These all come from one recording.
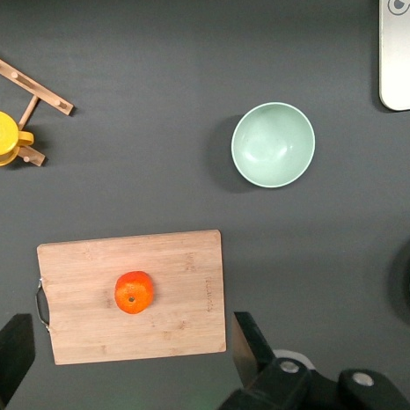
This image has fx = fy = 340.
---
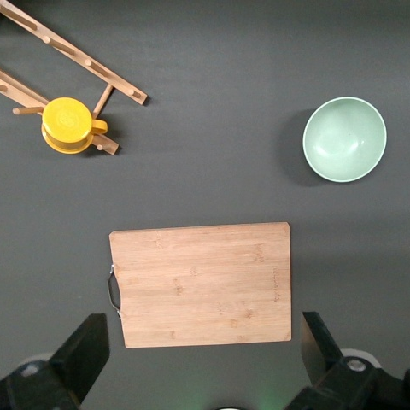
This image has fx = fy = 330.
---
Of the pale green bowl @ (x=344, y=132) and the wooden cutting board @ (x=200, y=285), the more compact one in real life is the pale green bowl.
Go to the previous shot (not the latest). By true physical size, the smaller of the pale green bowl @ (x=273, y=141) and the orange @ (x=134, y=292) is the orange.
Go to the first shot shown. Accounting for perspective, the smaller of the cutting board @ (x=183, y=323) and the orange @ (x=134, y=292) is the orange.
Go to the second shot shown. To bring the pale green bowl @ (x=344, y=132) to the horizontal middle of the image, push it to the left.
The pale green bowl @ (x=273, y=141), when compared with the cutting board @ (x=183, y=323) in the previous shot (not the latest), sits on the right.
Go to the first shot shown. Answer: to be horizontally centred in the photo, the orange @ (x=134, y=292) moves right.
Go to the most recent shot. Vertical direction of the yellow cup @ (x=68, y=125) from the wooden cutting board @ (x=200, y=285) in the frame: up
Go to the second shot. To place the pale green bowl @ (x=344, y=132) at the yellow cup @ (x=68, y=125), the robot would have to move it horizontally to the left in the image.
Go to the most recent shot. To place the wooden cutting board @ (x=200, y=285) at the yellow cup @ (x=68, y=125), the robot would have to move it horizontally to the left in the image.
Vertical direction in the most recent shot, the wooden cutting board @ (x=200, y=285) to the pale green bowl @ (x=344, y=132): up.
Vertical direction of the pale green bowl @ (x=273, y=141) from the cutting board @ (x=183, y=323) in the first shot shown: up
